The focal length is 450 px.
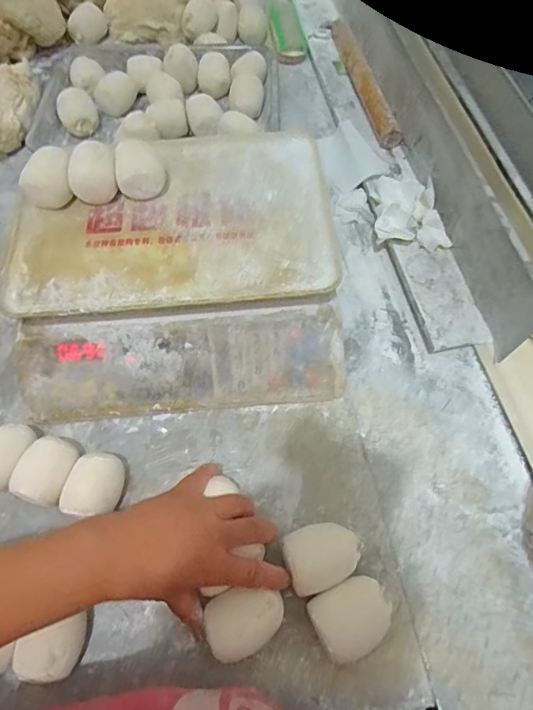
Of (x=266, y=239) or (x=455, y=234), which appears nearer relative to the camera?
(x=266, y=239)

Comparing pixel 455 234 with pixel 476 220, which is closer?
pixel 476 220

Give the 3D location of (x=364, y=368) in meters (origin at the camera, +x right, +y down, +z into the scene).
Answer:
(0.110, 0.016, 0.507)

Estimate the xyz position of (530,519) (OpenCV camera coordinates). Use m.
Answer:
(0.257, 0.160, 0.436)

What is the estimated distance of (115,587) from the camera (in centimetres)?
31.6

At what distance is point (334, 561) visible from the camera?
38.5cm

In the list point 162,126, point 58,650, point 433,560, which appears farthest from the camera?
point 162,126

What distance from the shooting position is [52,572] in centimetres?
30.0

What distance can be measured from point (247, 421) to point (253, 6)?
758mm

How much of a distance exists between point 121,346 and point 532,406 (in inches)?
17.58

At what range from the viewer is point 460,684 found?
37.6 cm

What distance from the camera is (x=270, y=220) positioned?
478mm

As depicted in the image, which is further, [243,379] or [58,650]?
[243,379]

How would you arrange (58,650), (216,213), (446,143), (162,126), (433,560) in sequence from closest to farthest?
(58,650)
(433,560)
(216,213)
(446,143)
(162,126)

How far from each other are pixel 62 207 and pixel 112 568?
1.215ft

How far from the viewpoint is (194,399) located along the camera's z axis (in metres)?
0.47

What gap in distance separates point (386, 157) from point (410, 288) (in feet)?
0.80

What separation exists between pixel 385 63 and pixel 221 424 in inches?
23.57

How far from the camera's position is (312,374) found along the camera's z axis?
471 millimetres

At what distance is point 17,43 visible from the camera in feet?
2.41

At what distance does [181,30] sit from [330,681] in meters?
0.93

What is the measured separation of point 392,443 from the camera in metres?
0.47

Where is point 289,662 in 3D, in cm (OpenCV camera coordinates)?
(1.9, 26.1, 38.2)
